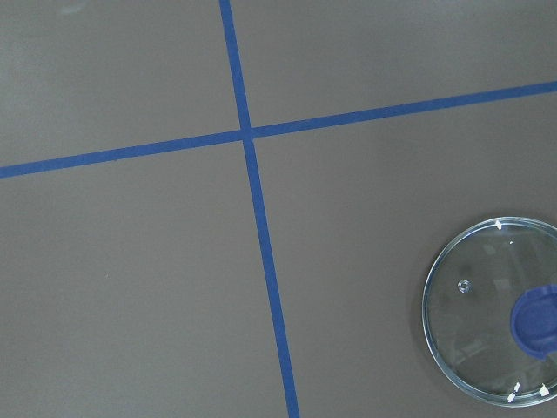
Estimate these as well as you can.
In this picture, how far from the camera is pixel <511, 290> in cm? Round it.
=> 38 centimetres
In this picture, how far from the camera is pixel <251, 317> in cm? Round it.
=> 38 centimetres
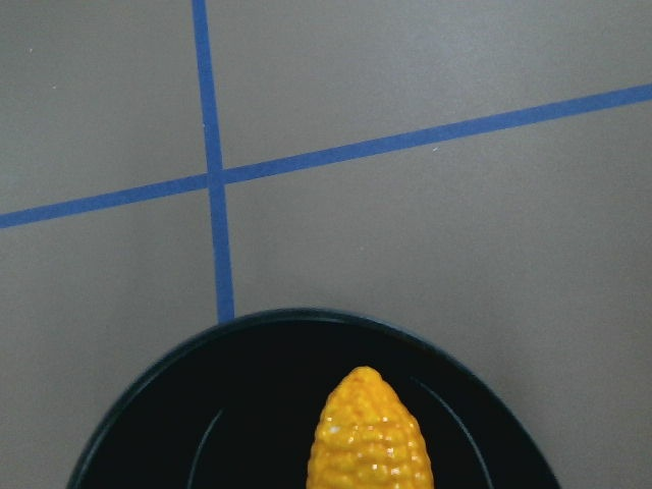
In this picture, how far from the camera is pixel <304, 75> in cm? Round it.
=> 30 centimetres
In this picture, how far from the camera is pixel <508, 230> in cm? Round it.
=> 26 centimetres
